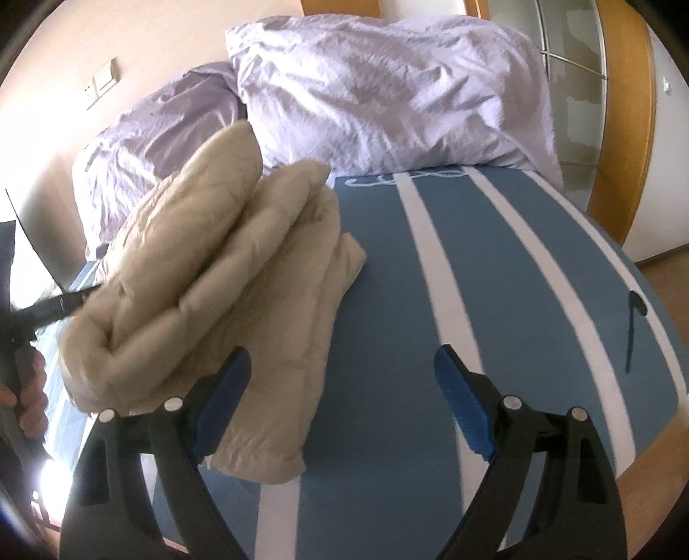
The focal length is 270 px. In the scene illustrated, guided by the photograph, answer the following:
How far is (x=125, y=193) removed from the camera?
16.28 inches

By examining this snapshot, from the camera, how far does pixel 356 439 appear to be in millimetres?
154

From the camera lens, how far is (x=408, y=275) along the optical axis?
253 millimetres

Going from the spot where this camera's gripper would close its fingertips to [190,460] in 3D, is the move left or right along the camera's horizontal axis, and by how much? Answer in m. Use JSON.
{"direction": "left", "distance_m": 0.039}

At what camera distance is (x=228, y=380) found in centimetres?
8.6

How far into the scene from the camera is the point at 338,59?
0.31 meters

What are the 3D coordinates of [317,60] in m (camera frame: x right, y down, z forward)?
(-0.041, -0.360, 0.315)

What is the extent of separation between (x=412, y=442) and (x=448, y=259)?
182 mm

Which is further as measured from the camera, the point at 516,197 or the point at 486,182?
the point at 486,182

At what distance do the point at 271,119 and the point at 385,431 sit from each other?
1.528 feet

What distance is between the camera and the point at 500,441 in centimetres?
5.5

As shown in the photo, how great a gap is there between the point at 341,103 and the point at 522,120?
0.35 metres

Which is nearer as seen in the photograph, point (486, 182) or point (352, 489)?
point (352, 489)

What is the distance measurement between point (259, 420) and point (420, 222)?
281mm

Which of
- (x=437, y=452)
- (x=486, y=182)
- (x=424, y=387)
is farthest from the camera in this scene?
(x=486, y=182)

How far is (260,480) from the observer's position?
11.1cm

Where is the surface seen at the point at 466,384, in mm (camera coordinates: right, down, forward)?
(43, 35, 79)

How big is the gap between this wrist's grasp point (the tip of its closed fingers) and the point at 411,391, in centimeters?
7.6

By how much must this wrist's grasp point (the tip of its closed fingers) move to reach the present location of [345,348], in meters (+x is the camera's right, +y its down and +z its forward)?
(0.001, 0.017, 0.079)

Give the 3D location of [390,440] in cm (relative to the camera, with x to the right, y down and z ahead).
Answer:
(3.1, 10.4, 14.9)

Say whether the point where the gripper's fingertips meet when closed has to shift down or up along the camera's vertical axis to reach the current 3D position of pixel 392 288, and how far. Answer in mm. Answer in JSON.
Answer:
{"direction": "up", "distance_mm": 31}

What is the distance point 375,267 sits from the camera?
0.882 feet

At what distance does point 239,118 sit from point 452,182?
1.368 ft

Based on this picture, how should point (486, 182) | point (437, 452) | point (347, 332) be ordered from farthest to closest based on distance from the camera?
point (486, 182) > point (347, 332) > point (437, 452)

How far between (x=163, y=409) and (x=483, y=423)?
99 mm

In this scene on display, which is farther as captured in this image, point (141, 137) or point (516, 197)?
point (141, 137)

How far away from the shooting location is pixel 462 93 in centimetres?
33.0
